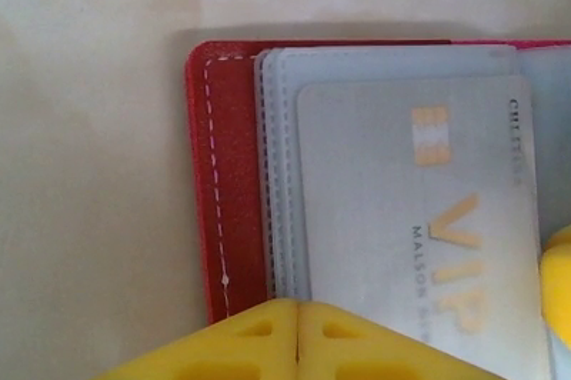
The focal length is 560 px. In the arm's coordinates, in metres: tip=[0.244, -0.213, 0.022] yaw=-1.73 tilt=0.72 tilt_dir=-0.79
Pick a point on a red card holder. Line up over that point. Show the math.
Red card holder: pixel (224, 180)
Where the gripper would land: (271, 318)
Error right in the picture ≈ -0.011 m
Error up in the picture ≈ 0.026 m
Picture right, in the arm's axes = (cos(yaw), sin(yaw)) = (cos(-1.73), sin(-1.73)) = (-0.159, -0.987)
Picture up, in the arm's axes = (-sin(yaw), cos(yaw)) = (0.987, -0.159)
Move = error right × picture right + error up × picture up = -0.011 × (-0.159, -0.987) + 0.026 × (0.987, -0.159) = (0.027, 0.007) m
Target = tip + move = (0.244, -0.213) + (0.027, 0.007) = (0.271, -0.206) m
Length of the move = √(0.027² + 0.007²) = 0.028 m
Lined up already (within 0.02 m)? 0.028 ≥ 0.02, so no
